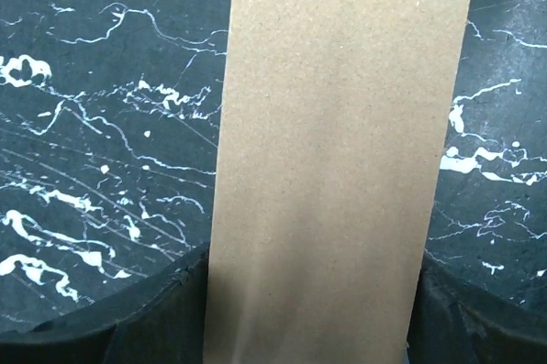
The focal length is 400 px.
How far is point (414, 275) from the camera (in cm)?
11.0
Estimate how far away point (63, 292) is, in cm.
34.9
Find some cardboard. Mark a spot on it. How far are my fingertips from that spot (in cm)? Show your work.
Where the fingertips would meet: pixel (306, 248), depth ≈ 14.9 cm
Cardboard: pixel (345, 41), depth ≈ 10.0 cm
Forward = object depth - fingertip depth = 10.0 - 14.9 = -4.9 cm
Right of the fingertips ≈ 1.1 cm
Down from the fingertips ≈ -5.8 cm
Total distance = sqrt(forward^2 + right^2 + down^2) = sqrt((-4.9)^2 + 1.1^2 + (-5.8)^2) = 7.7 cm
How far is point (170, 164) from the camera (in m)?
0.31
